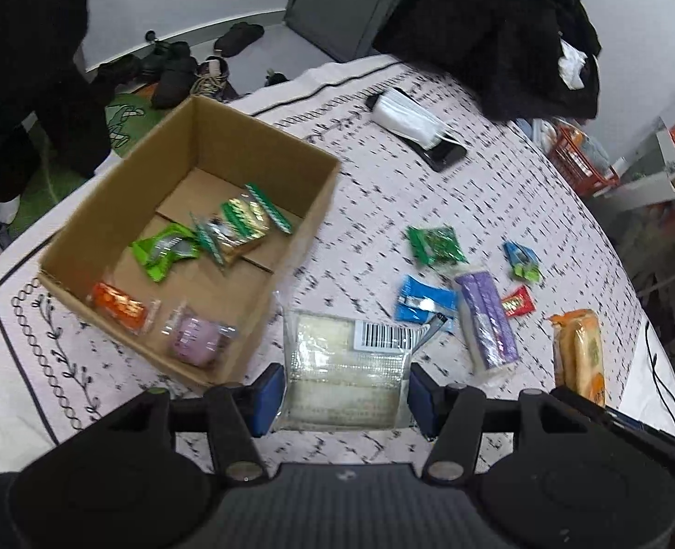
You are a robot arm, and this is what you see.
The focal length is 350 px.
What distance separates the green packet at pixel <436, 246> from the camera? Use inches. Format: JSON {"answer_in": 14.1}
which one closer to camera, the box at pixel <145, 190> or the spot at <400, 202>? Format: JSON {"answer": "box at pixel <145, 190>"}
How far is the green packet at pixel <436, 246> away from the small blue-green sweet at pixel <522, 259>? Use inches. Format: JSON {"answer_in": 5.2}
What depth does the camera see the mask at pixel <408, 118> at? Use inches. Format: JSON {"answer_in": 16.4}
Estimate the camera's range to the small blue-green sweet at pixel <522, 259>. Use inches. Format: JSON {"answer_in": 15.4}
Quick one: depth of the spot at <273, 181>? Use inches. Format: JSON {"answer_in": 12.5}
